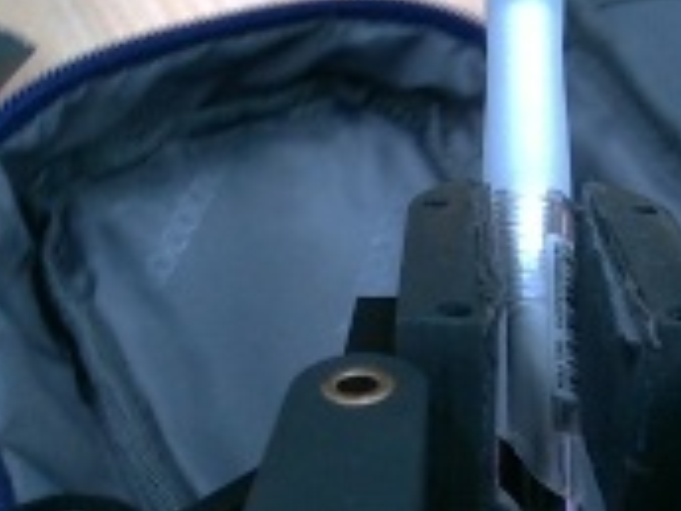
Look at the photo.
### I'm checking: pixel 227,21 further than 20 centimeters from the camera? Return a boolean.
False

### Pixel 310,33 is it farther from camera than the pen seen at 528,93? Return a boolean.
True

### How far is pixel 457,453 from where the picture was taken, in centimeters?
7.8

